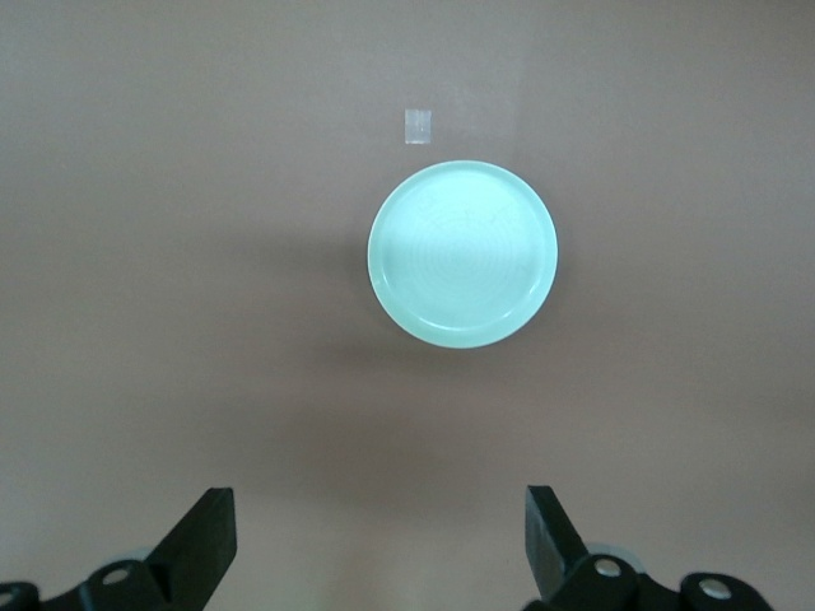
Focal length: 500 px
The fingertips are 35 cm off the table.
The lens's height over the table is 49 cm.
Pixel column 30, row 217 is 0 cm above the table.
